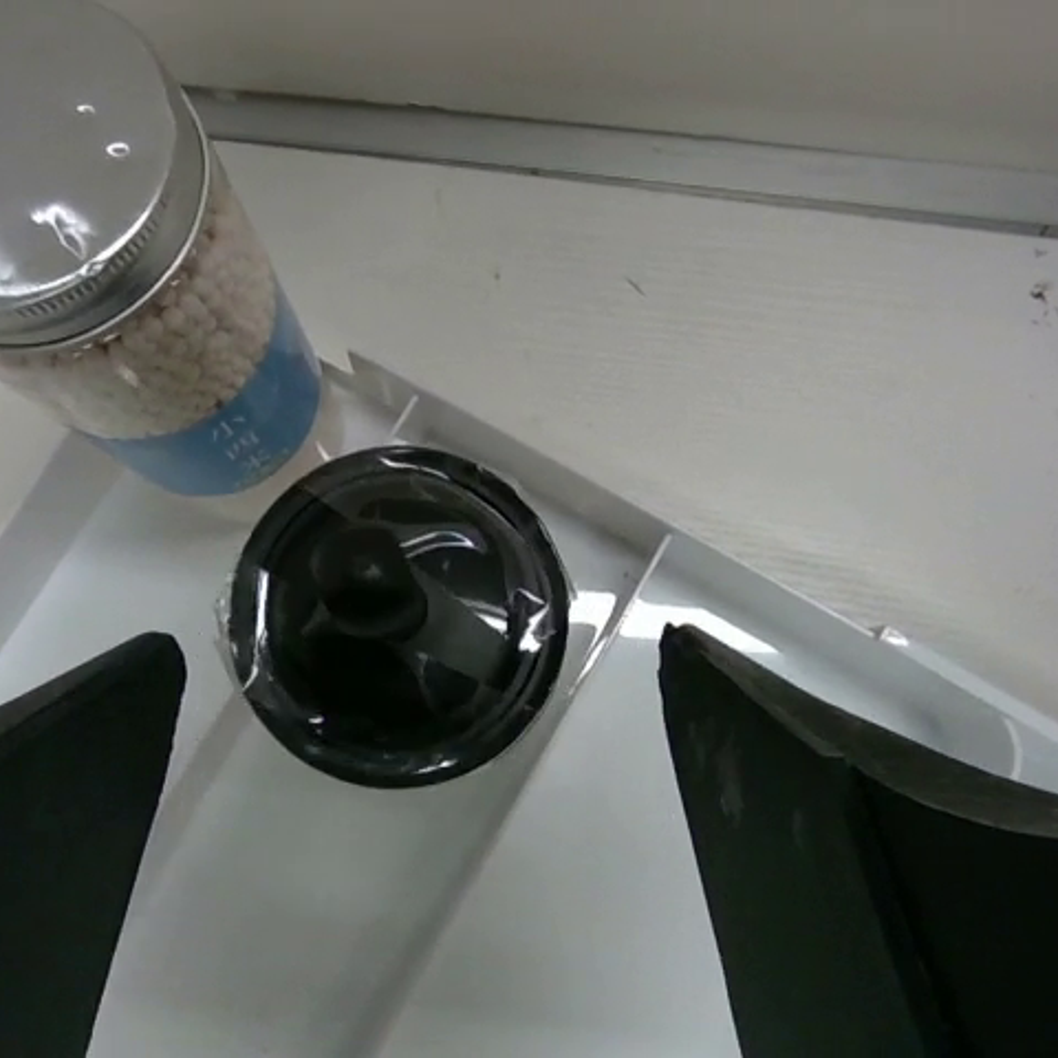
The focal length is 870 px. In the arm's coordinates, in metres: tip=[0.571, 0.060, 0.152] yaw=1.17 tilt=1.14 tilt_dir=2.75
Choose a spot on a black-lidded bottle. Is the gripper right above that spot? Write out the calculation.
Black-lidded bottle: at (397, 613)
Spot straight below the gripper: (419, 647)
Offset right in the image: about -0.003 m
Offset up in the image: about 0.005 m
Image right, in the arm's axes = (cos(yaw), sin(yaw)) = (cos(1.17), sin(1.17)) = (0.390, 0.921)
Image up, in the arm's axes = (-sin(yaw), cos(yaw)) = (-0.921, 0.390)
Move = offset right * image right + offset up * image up = -0.003 * (0.390, 0.921) + 0.005 * (-0.921, 0.390) = (-0.006, -0.001) m
Target = tip + move = (0.571, 0.060) + (-0.006, -0.001) = (0.565, 0.059) m
Length of the move = sqrt((-0.006)^2 + (-0.001)^2) = 0.006 m
Lined up (within 0.02 m)? 0.006 < 0.02, so yes
